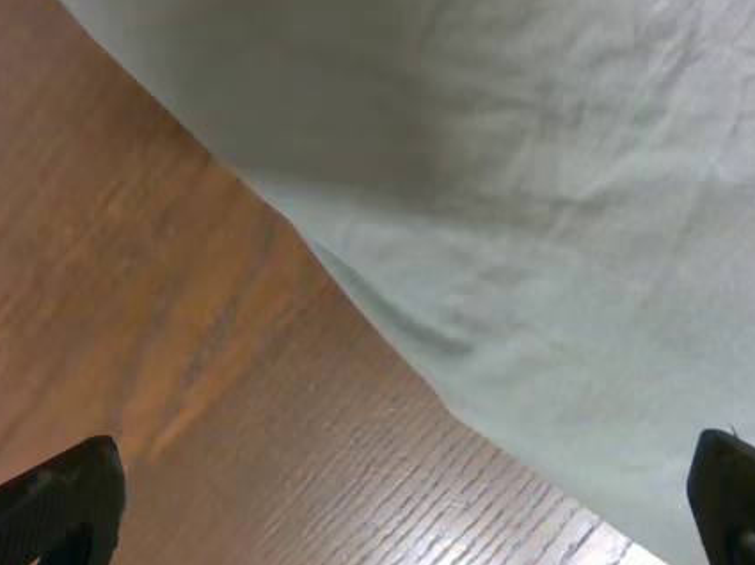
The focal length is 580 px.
- What lateral offset separates the grey cloth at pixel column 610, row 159 from the gripper's fingertips?
A. 3 in to the left
B. 3 in to the right
- B
- What is the projected distance from the fingertips to the grey cloth along the approach direction?
A. 4 in
B. 3 in
- A
